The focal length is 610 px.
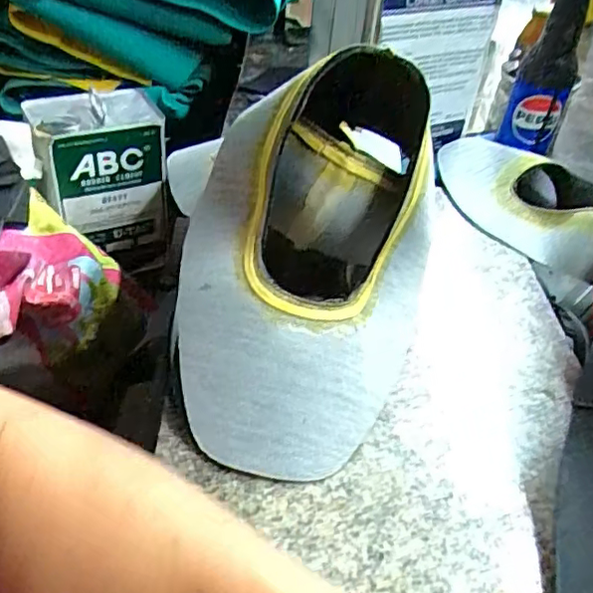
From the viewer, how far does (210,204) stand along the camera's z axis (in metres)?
0.375

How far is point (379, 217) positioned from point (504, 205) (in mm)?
222

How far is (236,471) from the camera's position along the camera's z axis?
1.052ft

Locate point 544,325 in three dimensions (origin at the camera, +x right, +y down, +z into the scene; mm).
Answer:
(181, 21, 442)

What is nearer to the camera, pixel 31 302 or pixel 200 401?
pixel 200 401

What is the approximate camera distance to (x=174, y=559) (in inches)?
8.99

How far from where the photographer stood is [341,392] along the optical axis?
34.2 centimetres

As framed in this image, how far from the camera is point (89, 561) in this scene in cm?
22.4

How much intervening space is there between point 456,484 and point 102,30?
1.003 m

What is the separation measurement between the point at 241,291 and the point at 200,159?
236 millimetres

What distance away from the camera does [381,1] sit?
1.634 ft

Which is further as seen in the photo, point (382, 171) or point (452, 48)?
point (452, 48)

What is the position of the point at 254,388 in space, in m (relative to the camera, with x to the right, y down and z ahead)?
(-0.023, 0.050, 0.333)

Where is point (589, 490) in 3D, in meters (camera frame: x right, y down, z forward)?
(0.152, 0.100, 0.315)

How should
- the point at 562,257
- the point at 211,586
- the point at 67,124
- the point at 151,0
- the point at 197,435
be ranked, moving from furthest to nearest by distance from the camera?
1. the point at 151,0
2. the point at 67,124
3. the point at 562,257
4. the point at 197,435
5. the point at 211,586

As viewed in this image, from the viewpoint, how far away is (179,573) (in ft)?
0.739

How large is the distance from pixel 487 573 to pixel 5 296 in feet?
1.391

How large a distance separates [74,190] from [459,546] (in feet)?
2.034

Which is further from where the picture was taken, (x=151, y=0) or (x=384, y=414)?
(x=151, y=0)

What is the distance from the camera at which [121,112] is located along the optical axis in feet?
2.540

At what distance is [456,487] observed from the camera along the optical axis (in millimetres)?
331

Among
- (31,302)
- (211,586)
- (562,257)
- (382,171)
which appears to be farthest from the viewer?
(31,302)

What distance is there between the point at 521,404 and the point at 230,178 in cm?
22.9
